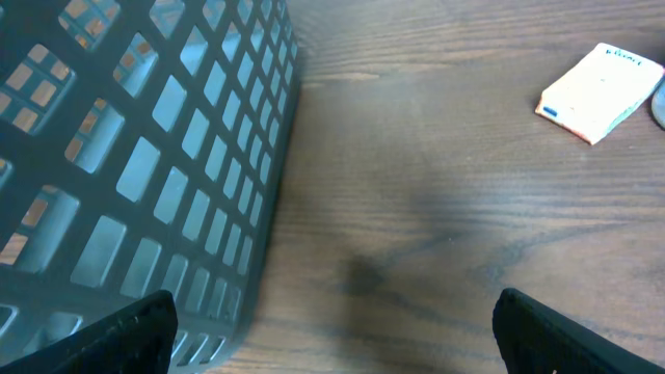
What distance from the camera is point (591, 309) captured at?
21.2cm

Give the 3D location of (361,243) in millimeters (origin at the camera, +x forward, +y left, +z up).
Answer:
(268, -21, -44)

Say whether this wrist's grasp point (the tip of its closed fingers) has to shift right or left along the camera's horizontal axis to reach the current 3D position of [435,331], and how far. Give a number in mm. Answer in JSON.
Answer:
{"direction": "right", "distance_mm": 69}

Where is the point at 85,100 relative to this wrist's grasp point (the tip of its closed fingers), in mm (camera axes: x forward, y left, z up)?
(14, 81, 62)

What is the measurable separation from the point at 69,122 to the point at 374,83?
11.33 inches

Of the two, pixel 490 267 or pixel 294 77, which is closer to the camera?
pixel 490 267

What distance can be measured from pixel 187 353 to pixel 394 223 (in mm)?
167

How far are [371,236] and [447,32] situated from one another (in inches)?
9.62

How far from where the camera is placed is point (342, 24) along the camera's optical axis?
1.352 feet

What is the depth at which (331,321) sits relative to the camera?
0.245 metres

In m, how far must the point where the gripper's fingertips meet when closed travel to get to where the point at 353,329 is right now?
0.159

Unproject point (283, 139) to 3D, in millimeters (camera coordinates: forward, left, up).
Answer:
(306, 47, 44)

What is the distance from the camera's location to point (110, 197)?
12.0cm

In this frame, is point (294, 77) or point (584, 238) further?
point (294, 77)

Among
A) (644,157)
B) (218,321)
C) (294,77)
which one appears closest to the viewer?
(218,321)

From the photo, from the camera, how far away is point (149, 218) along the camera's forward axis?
0.453 feet

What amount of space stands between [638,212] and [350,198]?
20.6 centimetres

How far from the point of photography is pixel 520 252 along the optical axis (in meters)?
0.237

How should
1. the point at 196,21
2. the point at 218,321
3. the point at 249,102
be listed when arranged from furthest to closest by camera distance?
the point at 249,102, the point at 218,321, the point at 196,21

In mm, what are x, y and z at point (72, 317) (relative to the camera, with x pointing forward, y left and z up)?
(107, 84, -41)

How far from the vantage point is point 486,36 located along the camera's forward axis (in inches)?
13.60

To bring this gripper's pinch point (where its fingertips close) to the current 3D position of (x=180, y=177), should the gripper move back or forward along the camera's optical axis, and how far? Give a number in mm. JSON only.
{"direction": "forward", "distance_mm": 70}

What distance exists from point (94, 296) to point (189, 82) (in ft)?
0.332

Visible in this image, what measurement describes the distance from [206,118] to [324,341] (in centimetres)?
16.9

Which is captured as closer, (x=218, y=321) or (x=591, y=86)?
(x=218, y=321)

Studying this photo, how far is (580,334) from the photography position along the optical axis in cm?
6.7

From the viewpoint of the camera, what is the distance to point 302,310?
0.832ft
